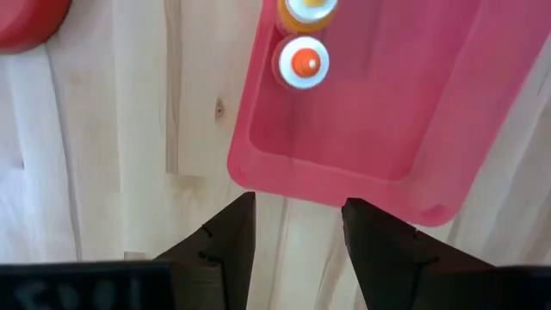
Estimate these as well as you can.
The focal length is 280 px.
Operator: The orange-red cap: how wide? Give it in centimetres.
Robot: Measured across, the orange-red cap comes to 1.5 centimetres.
